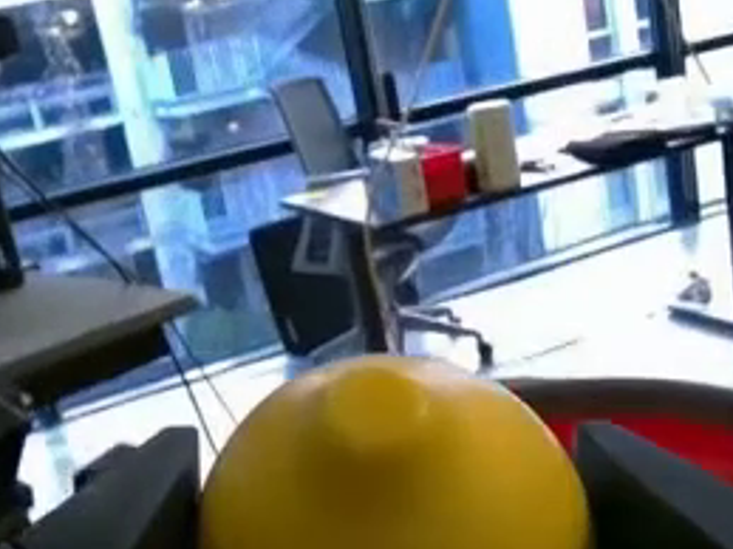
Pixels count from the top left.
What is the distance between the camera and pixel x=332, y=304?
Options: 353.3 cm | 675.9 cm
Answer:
353.3 cm
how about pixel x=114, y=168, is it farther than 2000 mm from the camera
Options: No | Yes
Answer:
Yes
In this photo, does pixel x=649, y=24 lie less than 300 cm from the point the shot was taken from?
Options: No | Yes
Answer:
No
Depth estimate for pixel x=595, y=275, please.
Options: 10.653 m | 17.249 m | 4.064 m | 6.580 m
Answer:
4.064 m
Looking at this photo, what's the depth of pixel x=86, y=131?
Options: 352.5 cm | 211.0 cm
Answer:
352.5 cm
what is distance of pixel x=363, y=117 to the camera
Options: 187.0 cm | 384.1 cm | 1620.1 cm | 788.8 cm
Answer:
384.1 cm
